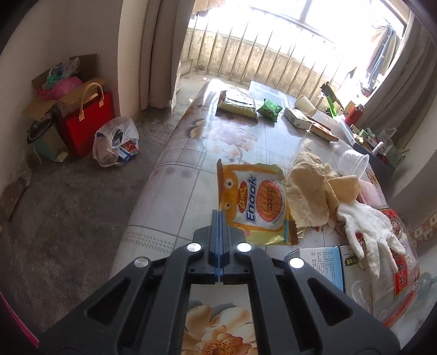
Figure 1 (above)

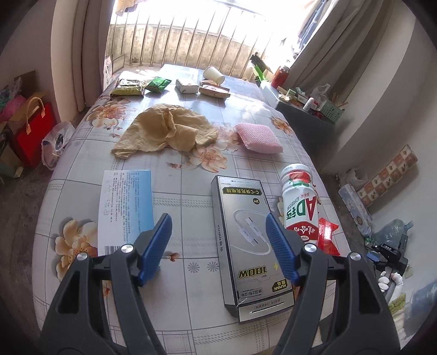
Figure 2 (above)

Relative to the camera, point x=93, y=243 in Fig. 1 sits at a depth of 0.49 meters.
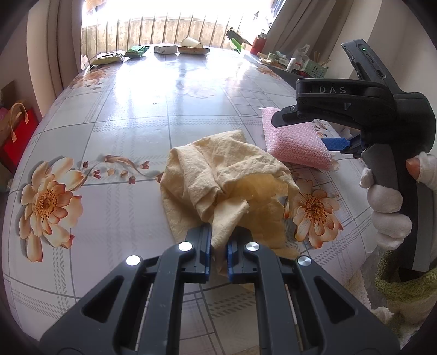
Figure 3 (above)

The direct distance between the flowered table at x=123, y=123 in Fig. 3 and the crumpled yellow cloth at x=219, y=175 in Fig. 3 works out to 0.15 meters.
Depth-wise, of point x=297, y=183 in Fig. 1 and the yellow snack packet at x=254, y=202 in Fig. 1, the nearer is the yellow snack packet at x=254, y=202 in Fig. 1.
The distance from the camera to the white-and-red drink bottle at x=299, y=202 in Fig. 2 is 0.24 meters.
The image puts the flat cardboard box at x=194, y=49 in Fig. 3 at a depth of 0.40 meters.
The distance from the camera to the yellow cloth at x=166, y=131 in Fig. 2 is 0.30 meters.
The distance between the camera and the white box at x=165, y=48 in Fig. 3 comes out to 0.36 meters.
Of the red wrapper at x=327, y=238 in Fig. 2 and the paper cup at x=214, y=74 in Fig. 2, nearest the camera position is the red wrapper.
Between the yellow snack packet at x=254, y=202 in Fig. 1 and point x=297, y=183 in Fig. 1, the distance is 0.14 meters.
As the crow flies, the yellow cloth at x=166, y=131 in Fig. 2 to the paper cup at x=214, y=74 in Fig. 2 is 0.51 meters.
